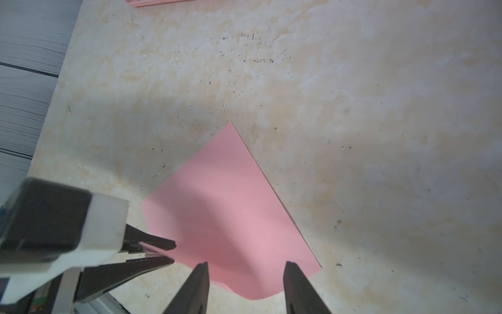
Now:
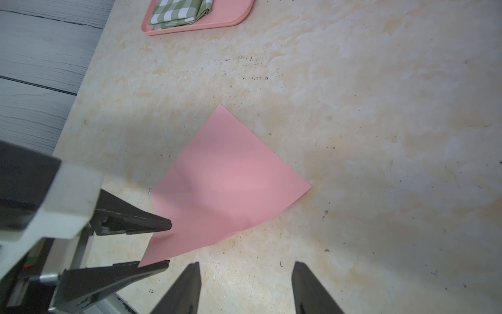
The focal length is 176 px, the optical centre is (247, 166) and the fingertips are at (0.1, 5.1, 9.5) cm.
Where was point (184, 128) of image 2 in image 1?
[177, 118]
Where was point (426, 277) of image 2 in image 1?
[454, 300]
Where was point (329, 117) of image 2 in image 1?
[346, 110]
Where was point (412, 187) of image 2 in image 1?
[443, 198]
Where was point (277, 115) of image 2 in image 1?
[284, 106]
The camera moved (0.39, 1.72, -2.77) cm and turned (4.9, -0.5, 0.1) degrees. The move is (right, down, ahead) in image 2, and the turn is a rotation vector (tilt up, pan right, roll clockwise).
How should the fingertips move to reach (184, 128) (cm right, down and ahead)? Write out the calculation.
Same point in image 1: (177, 118)
Lens distortion: small
With the camera's turn undone = (177, 118) rotated by (-4.9, 0.5, -0.1) degrees = (180, 134)
Disparity in y = 134 - 128 = 6 px, too small to triangulate
Depth ≈ 30.5 cm
Right of the camera ≈ -10.9 cm
Down from the camera ≈ -6.2 cm
Offset = (right, down, depth) - fingertips = (-10.9, -6.2, 30.5) - (0.1, 5.1, 9.5) = (-11.0, -11.3, 21.0) cm
Between the fingers? no
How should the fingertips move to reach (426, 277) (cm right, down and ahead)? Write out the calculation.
Same point in image 1: (454, 300)
Lens distortion: small
With the camera's turn undone = (454, 300) rotated by (-4.9, 0.5, -0.1) degrees = (474, 327)
Disparity in y = 327 - 277 = 50 px
Pixels from centre = 327 - 166 = 161 px
Depth = (focal length · move down - pixels from centre · move ahead) / disparity = (176 · 1.72 - 161 · (-2.77)) / 50 = (302.72 - (-445.97)) / 50 = 748.69 / 50 = 15.0 cm
Right of the camera ≈ 15.3 cm
Down from the camera ≈ 8.8 cm
Offset = (right, down, depth) - fingertips = (15.3, 8.8, 15.0) - (0.1, 5.1, 9.5) = (15.2, 3.7, 5.5) cm
Between the fingers? no
